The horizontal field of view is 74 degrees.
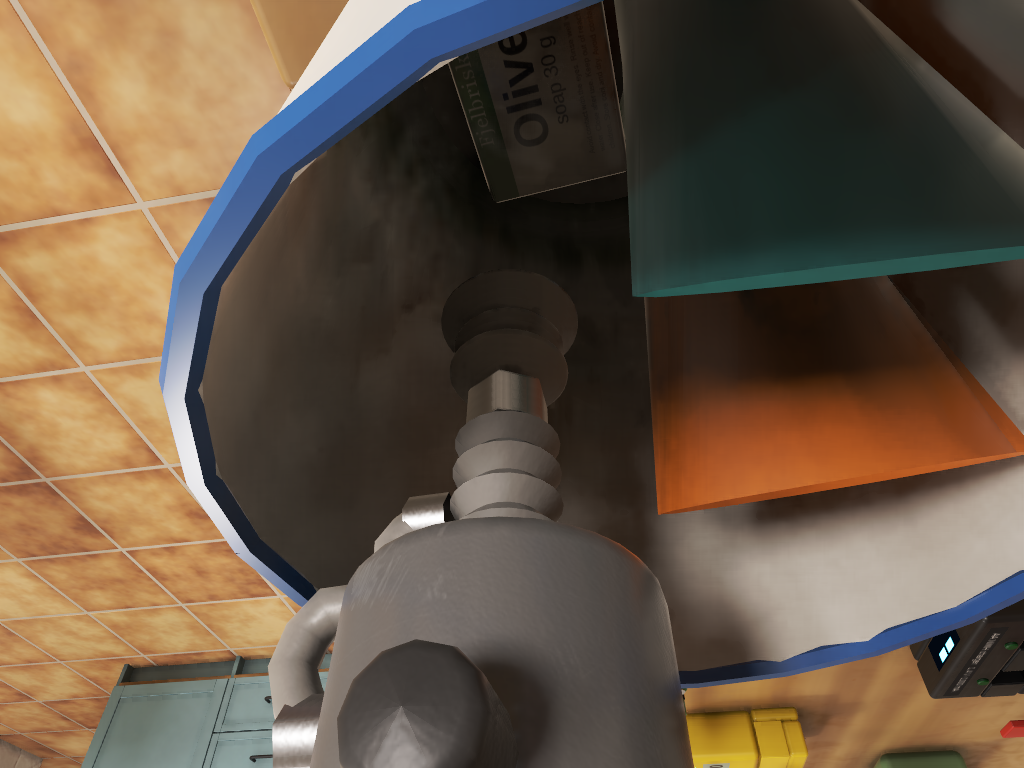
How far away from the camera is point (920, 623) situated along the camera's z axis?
0.105 meters

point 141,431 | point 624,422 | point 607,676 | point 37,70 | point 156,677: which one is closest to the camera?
point 607,676

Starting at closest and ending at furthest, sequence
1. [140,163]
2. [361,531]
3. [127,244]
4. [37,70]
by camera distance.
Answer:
[361,531]
[37,70]
[140,163]
[127,244]

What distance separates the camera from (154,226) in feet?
4.081

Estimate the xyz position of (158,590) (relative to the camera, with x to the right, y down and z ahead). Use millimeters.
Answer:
(-1148, 671, 2205)

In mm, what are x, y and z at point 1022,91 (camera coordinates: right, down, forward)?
(65, -37, 86)

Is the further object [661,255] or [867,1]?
[867,1]

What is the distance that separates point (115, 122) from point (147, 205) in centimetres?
15.2

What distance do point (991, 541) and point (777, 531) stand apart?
0.118 ft

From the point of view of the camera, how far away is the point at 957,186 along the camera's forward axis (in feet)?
0.250

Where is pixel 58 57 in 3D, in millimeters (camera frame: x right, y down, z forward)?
(-691, -497, 1034)

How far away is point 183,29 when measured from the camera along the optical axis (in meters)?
1.005

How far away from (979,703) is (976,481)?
56.2 cm

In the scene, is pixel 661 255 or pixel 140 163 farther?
pixel 140 163

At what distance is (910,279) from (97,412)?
181.3 cm

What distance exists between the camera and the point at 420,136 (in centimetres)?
19.6

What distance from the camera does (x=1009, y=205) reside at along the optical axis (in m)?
0.074

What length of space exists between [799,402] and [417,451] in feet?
0.230

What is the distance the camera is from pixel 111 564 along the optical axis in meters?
2.091

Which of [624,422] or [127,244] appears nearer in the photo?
[624,422]

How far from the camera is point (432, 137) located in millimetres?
199

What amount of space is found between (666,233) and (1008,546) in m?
0.070

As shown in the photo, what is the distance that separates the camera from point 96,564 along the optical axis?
82.35 inches
